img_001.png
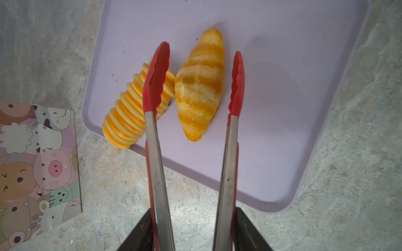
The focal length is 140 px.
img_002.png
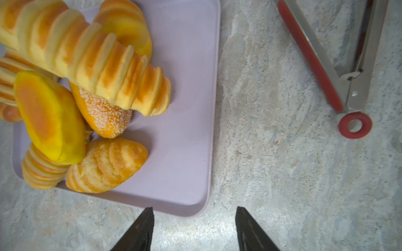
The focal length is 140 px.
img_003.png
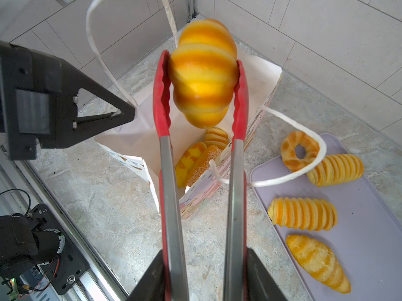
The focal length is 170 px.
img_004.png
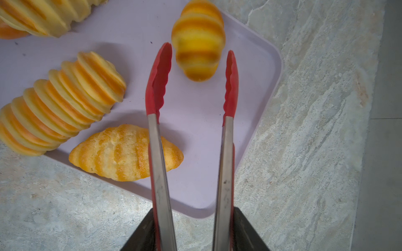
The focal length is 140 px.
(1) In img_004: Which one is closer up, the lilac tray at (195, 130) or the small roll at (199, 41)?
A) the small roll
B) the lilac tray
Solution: A)
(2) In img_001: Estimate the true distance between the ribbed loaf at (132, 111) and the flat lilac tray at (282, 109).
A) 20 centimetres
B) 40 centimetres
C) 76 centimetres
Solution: A)
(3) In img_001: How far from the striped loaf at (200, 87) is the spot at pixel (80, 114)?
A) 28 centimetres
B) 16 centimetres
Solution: A)
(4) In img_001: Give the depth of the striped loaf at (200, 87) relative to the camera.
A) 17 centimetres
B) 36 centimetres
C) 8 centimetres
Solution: A)
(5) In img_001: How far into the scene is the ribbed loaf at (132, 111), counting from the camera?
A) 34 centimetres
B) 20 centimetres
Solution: B)
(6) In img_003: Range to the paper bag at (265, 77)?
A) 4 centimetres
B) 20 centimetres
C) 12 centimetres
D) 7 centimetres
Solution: B)
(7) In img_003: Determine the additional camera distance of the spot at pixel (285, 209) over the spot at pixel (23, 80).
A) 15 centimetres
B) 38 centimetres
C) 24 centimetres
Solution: C)
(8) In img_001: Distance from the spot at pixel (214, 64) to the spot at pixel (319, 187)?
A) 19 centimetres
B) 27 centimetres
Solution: A)
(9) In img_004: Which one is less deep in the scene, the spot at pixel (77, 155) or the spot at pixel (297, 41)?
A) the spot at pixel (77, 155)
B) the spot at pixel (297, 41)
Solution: A)
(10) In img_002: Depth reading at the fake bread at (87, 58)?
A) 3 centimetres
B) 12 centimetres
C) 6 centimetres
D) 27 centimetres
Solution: B)
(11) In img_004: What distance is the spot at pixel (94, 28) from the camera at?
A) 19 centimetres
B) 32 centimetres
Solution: A)
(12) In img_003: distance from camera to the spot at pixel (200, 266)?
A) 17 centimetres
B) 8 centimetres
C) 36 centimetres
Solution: C)
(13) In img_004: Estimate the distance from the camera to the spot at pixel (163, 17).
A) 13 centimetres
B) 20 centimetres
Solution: B)
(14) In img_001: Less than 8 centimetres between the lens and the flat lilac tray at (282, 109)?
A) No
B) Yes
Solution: A)
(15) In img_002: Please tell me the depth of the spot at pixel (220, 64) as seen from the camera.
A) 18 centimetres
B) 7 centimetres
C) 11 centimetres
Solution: A)
